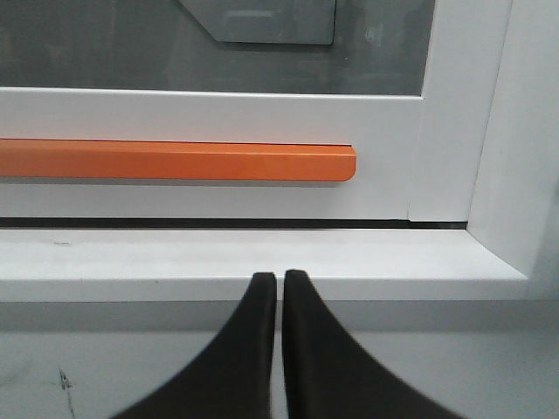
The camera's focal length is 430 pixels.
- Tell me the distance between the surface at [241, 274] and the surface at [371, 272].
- Roughly 3.7 inches
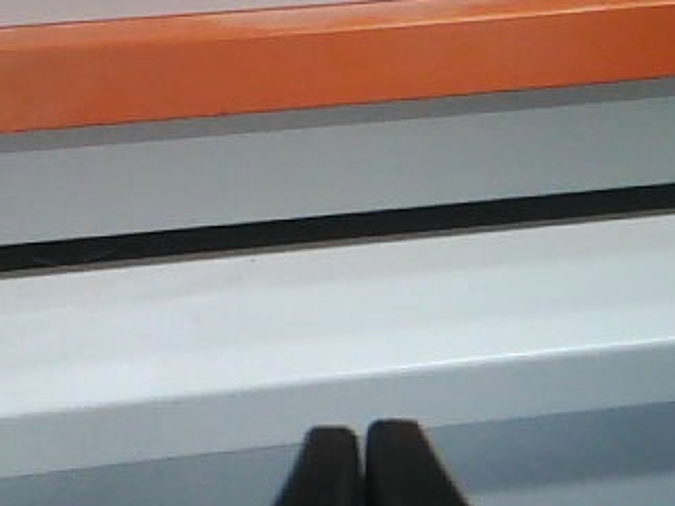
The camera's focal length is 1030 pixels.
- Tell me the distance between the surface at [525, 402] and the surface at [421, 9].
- Roughly 4.2 inches
